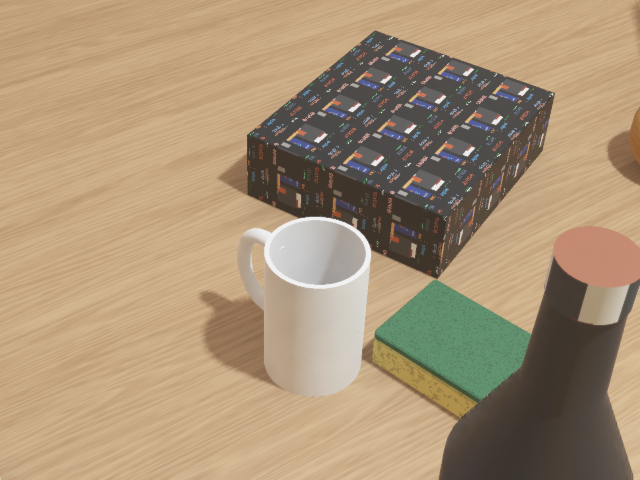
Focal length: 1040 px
1. Please report how much more distance separates the camera from the box seen at column 400, row 148 than from the mug seen at column 310, row 314.
approx. 15.8 centimetres
2. Depth to the sponge seen at column 449, row 347, please.
approx. 67.8 centimetres
3. What's the depth to the point at column 371, row 302?
approx. 74.8 centimetres
